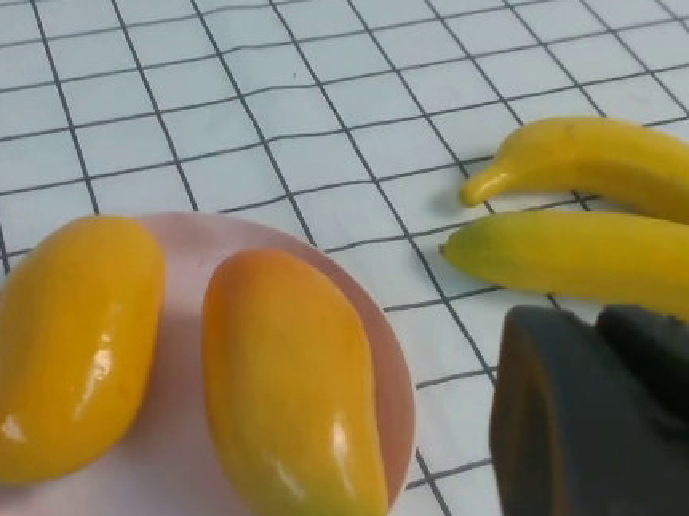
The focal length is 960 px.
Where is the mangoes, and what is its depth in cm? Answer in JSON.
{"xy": [69, 347], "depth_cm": 35.4}
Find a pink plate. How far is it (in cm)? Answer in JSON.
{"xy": [186, 483], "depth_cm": 37.6}
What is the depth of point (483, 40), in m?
0.565
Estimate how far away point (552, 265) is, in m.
0.424
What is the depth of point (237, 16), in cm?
57.8
